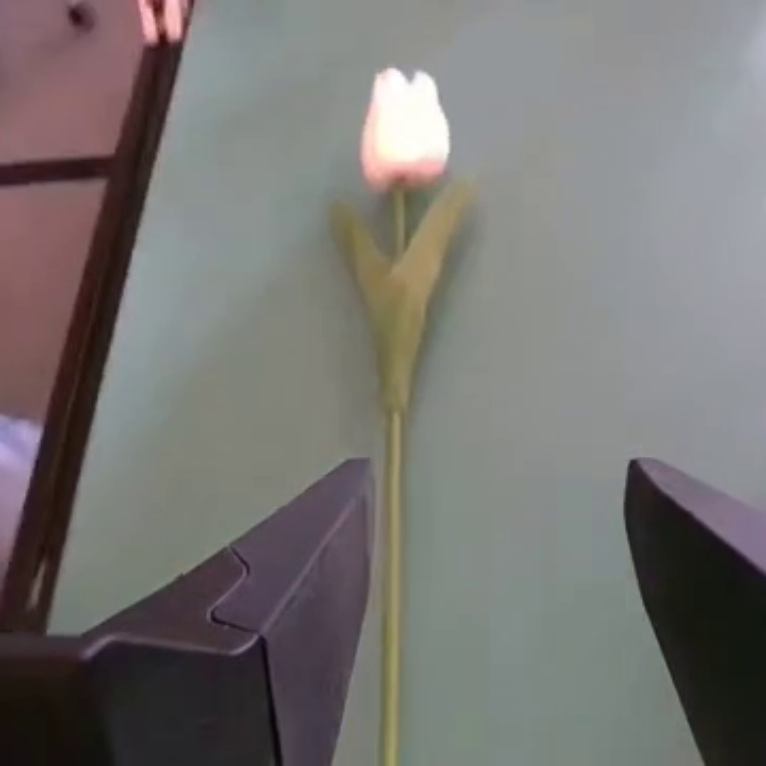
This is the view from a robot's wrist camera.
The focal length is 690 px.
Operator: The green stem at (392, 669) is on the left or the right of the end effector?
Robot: The answer is left.
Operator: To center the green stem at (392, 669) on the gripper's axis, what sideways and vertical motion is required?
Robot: Move the gripper 2.8 cm to the left and 9.2 cm down.
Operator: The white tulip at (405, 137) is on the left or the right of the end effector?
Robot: The answer is left.
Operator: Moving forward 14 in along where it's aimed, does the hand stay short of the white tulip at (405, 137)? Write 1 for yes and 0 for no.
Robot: 0
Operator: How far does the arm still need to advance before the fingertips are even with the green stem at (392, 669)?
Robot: About 6.0 cm, forward only.
